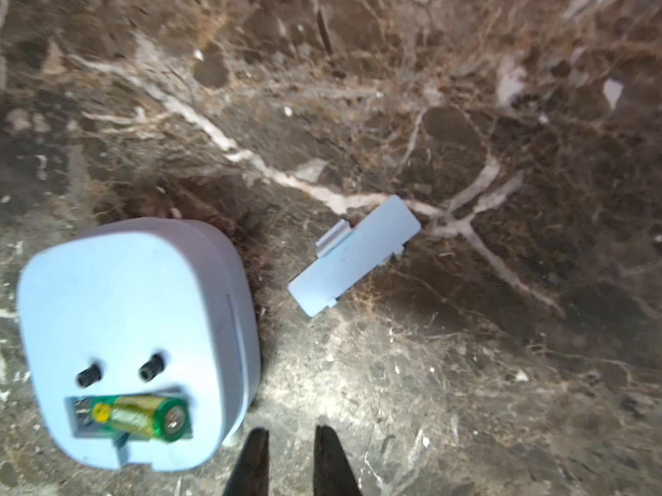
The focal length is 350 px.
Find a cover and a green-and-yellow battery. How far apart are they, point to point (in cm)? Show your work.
Cover: pixel (354, 253), depth ~ 14.1 cm
Green-and-yellow battery: pixel (134, 417), depth ~ 12.6 cm
Difference in the image plane ~ 10.0 cm
Depth difference = 14.1 - 12.6 = 1.5 cm
Distance = sqrt(difference in the image plane**2 + depth difference**2) = sqrt(10.0**2 + 1.5**2) = 10.1 cm
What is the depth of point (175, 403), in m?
0.125
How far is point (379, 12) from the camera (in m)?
0.129
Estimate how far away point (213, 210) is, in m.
0.157
